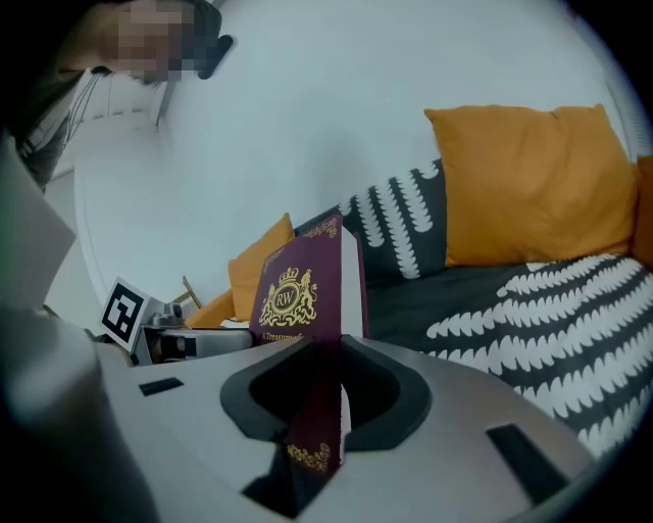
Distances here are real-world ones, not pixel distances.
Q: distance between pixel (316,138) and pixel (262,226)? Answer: about 453mm
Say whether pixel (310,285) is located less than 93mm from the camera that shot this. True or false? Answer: false
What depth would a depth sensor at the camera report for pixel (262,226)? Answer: about 702mm
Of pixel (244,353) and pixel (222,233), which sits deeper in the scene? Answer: pixel (222,233)
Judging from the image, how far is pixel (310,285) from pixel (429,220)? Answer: about 345mm
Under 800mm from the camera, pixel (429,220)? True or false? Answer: true
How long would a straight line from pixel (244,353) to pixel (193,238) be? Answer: about 1489mm
